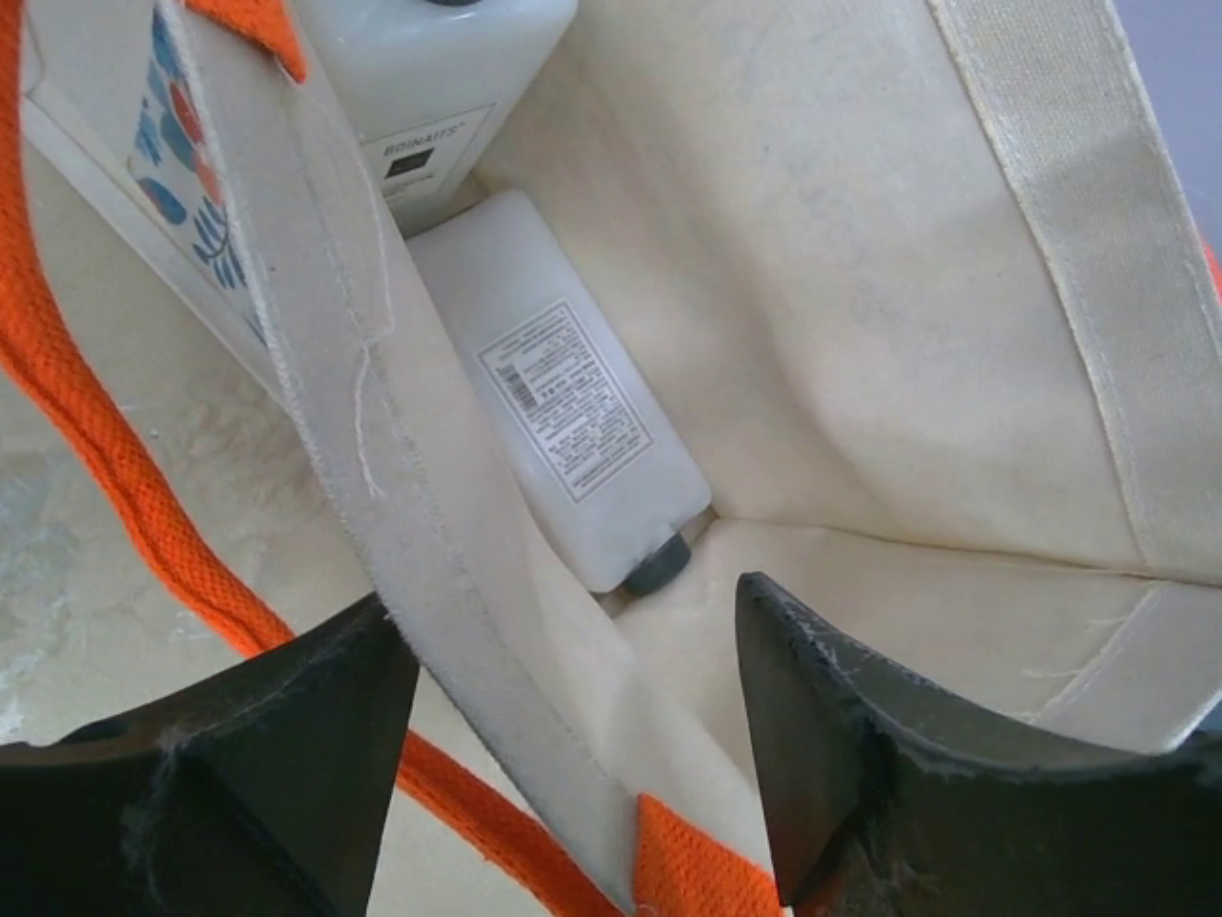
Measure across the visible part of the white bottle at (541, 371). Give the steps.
Real span ≈ 17.7 cm
Endpoints: (448, 221), (670, 579)
Span in pixels = √((670 - 448)² + (579 - 221)²) = 421 px
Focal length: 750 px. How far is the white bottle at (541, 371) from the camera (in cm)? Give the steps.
Distance = focal length · real span / span in pixels = 750 · 17.7 / 421 = 31.5 cm
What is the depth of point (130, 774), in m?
0.057
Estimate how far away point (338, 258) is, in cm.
10.2
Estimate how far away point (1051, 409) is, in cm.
19.7
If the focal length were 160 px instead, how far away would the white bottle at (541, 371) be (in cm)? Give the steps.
Distance = focal length · real span / span in pixels = 160 · 17.7 / 421 = 6.7 cm
